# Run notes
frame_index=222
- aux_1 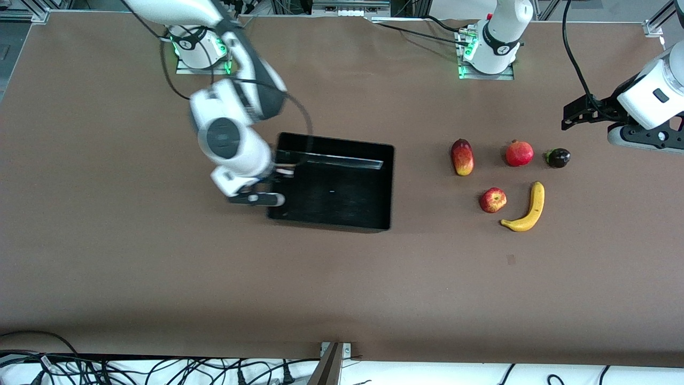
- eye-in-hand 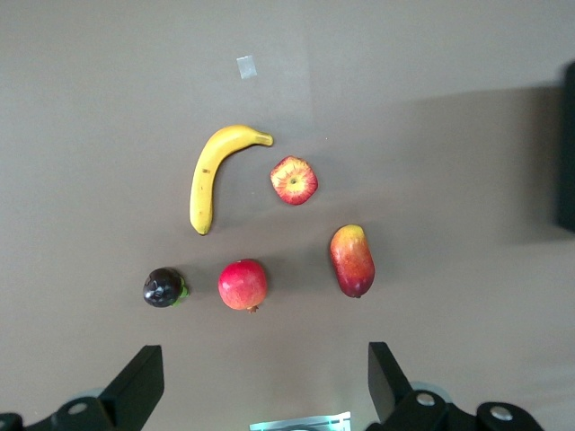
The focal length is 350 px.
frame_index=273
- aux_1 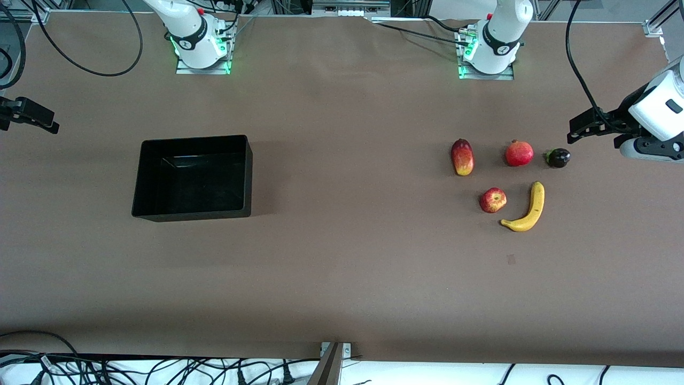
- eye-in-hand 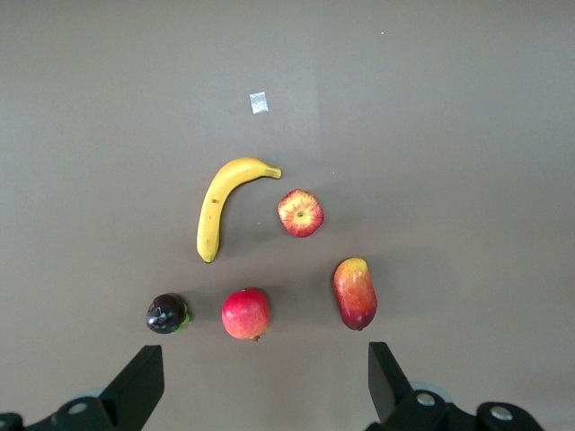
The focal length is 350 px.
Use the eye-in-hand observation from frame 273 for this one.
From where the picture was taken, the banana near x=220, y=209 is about five hundred forty-five millimetres away.
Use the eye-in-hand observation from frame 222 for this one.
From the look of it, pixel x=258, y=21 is five hundred three millimetres from the camera.
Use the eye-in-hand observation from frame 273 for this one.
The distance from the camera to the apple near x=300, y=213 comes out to five hundred thirteen millimetres.
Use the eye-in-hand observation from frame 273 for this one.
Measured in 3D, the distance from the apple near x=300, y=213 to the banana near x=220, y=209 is one hundred twenty-eight millimetres.
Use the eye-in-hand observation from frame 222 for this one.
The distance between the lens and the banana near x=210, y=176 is five hundred twenty-seven millimetres.
